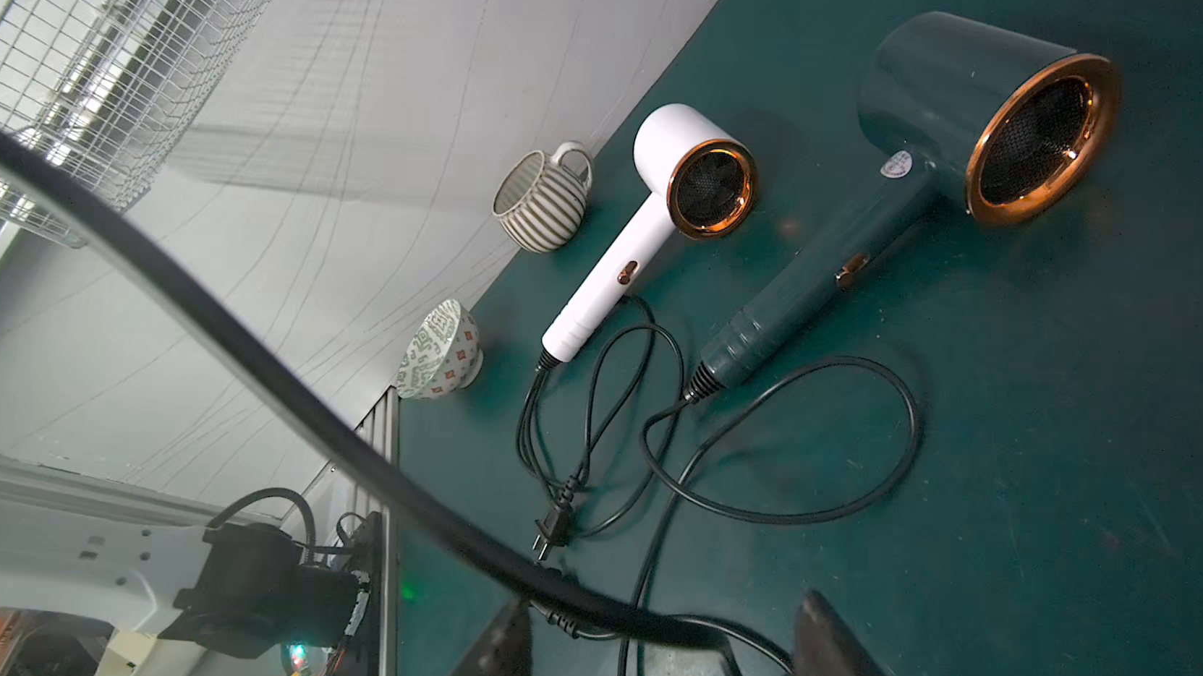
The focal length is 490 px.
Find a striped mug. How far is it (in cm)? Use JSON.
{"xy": [539, 201], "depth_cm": 54.8}
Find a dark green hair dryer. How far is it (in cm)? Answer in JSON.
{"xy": [987, 108], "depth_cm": 23.0}
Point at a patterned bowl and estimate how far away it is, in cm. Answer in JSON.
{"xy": [443, 364], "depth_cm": 53.3}
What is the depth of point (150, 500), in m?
0.667
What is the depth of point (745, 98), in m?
0.493
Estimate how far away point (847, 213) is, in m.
0.291
